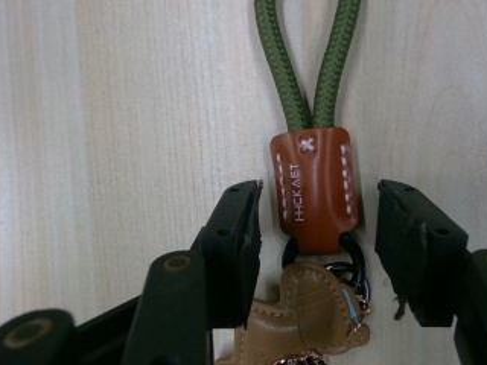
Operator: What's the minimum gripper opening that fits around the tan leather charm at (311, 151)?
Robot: Roughly 0.9 inches.
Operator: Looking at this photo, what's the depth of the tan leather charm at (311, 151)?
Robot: 3.9 inches or so.
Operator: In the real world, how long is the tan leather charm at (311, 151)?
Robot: About 1.5 inches, I think.
